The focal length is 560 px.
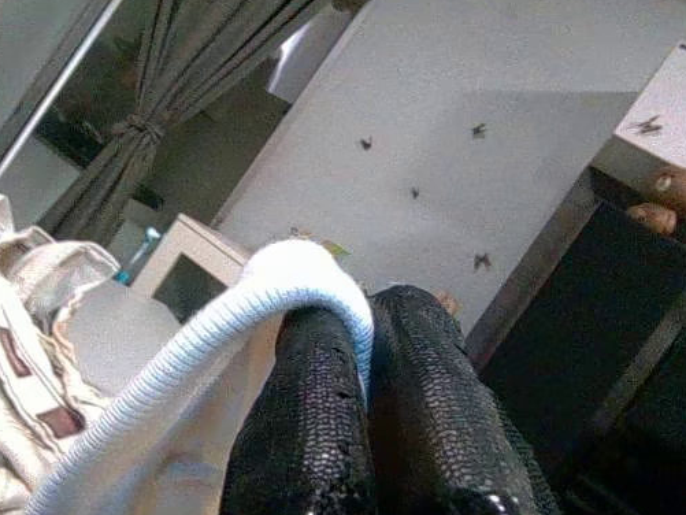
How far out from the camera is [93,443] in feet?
0.27

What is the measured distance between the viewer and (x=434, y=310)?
0.09m

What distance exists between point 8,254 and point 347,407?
61.2cm

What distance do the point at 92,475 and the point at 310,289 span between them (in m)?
0.05

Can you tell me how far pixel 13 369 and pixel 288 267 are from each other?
486mm

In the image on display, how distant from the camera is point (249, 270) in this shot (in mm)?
93

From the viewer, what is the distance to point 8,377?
457mm

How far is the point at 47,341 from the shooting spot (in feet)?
1.72

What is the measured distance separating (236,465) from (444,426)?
0.077 feet

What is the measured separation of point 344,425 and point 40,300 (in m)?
0.61

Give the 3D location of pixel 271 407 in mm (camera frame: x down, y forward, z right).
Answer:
(17, 63, -8)

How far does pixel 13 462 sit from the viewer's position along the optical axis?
378mm

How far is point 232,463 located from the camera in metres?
0.06

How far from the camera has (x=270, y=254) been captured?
0.330ft

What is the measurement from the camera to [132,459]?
0.09 m

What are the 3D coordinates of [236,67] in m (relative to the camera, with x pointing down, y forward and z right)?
(-0.631, 1.817, -0.358)

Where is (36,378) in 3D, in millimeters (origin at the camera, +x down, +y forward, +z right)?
(109, 475, -275)

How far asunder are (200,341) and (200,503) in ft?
0.11
